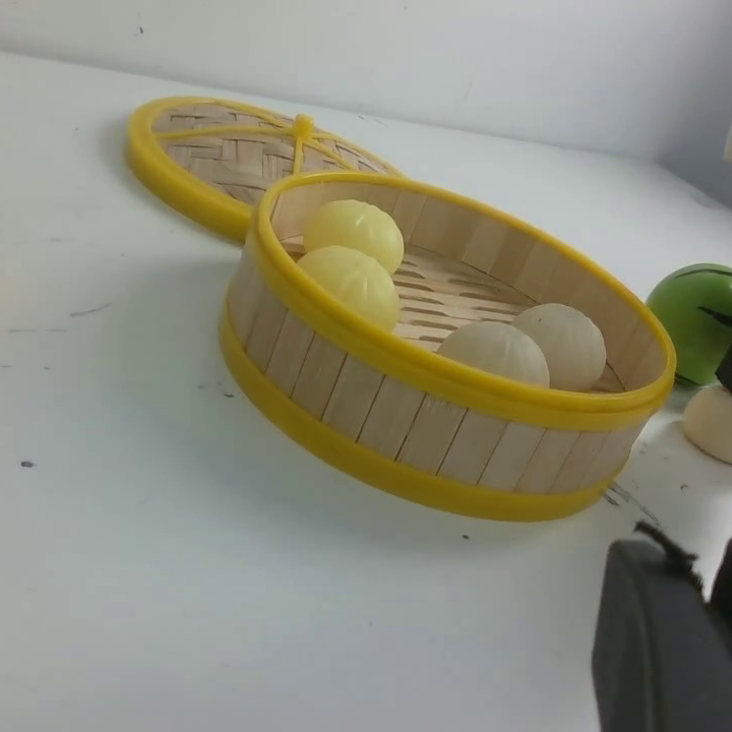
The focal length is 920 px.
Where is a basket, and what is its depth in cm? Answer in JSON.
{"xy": [486, 445], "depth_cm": 37.8}
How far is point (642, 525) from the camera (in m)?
0.428
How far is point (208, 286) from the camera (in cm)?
49.4
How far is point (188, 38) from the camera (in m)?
0.767
